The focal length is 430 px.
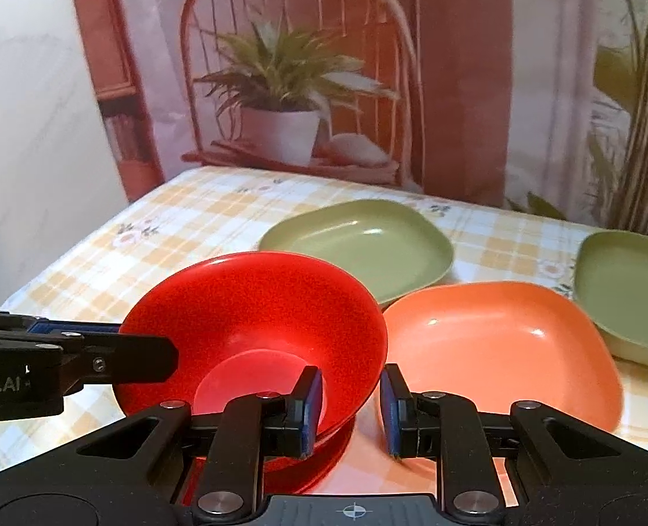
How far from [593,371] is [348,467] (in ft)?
0.529

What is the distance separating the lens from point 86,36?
0.742m

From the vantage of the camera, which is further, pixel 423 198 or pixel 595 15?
pixel 423 198

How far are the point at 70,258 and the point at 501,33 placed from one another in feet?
1.814

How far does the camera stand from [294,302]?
8.61 inches

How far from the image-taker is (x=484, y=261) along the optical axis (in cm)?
36.7

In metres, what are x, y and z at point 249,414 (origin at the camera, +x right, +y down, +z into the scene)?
(-0.016, 0.031, 0.086)

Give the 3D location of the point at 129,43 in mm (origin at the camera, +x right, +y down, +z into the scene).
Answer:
(-369, -412, 696)

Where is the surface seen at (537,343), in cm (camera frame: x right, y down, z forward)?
(14.4, 5.5, 27.1)

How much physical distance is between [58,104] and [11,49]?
20.0 cm

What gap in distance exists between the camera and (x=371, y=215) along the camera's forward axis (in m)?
0.414

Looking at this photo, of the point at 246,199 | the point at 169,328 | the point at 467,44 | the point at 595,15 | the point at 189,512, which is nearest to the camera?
the point at 189,512

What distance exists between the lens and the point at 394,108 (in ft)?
1.739

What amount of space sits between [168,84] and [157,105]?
0.064 metres

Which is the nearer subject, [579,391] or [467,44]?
[579,391]

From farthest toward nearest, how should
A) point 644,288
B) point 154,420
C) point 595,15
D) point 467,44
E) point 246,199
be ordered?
point 246,199, point 467,44, point 595,15, point 644,288, point 154,420

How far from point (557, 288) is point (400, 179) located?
0.313 metres

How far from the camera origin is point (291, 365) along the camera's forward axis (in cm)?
21.2

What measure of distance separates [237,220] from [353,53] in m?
0.252

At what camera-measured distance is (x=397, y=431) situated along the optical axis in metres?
0.094

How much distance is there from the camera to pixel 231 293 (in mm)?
221

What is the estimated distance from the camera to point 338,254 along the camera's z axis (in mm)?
394
